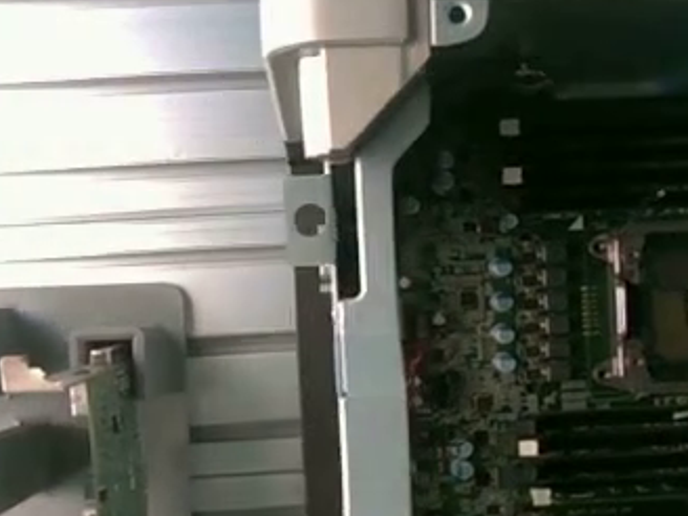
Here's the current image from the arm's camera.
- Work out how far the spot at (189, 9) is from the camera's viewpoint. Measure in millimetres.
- 387 mm
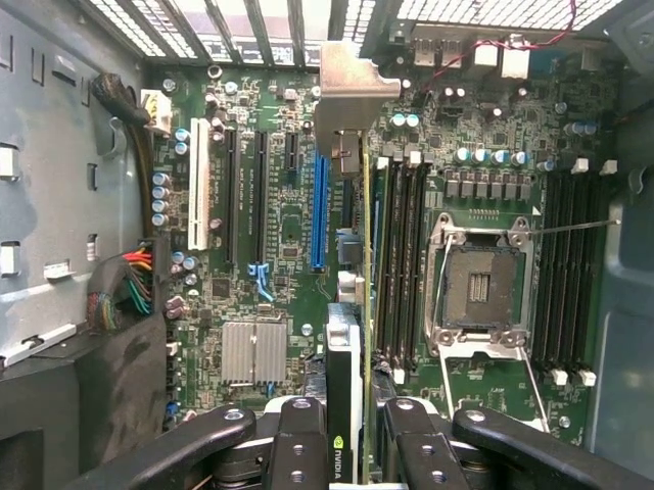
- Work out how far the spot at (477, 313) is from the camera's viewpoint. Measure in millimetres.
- 286 mm
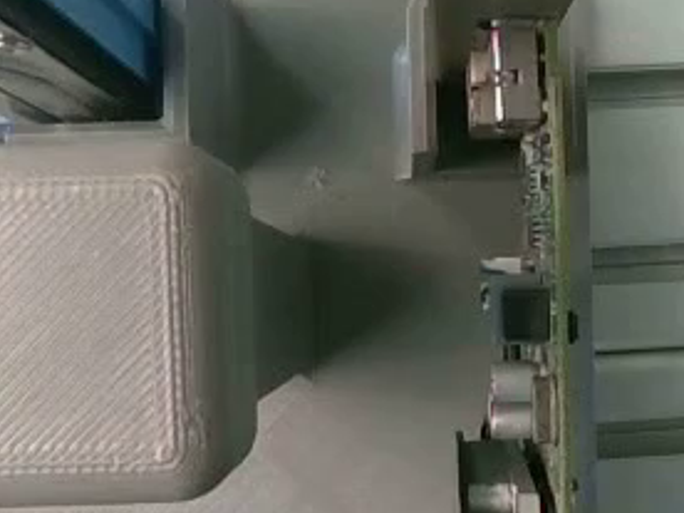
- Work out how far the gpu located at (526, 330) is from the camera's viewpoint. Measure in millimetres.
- 142 mm
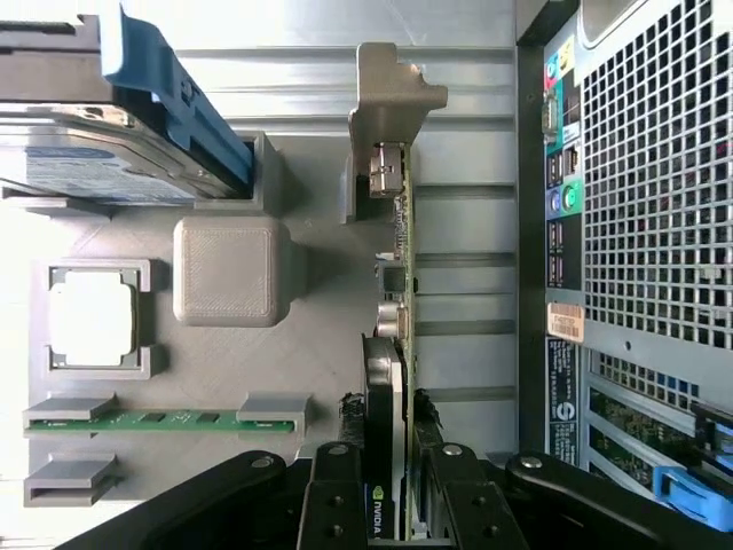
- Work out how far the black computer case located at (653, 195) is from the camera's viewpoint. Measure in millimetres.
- 159 mm
